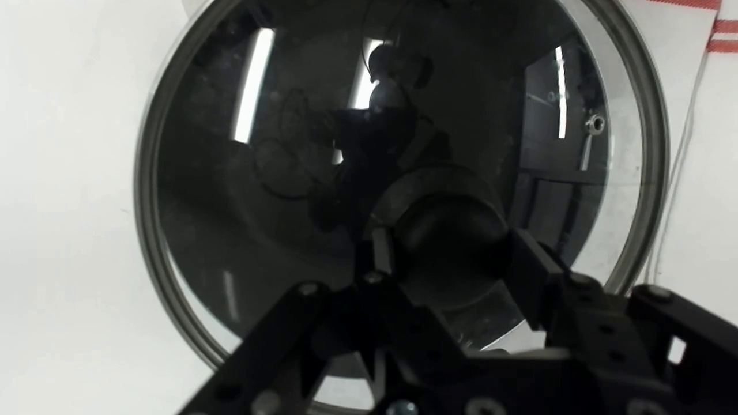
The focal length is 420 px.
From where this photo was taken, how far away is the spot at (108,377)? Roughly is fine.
36cm.
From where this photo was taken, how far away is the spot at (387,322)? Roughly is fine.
10cm.
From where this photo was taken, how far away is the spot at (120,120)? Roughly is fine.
30cm.
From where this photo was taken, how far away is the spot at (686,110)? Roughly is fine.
35cm.
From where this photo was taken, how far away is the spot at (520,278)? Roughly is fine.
15cm.
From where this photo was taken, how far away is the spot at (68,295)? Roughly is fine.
33cm.
